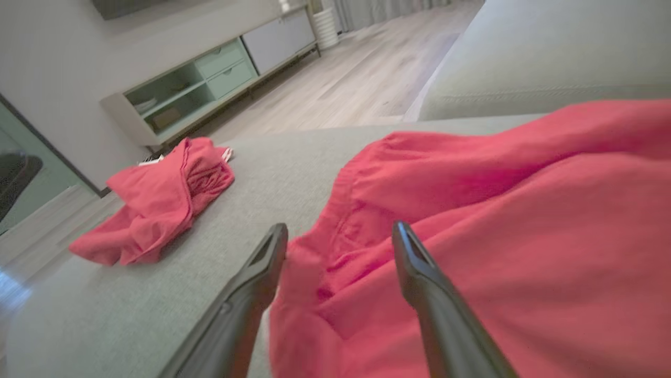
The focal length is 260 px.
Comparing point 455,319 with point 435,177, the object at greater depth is point 435,177.
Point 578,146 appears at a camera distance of 12 centimeters.
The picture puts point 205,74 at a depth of 184 centimeters.
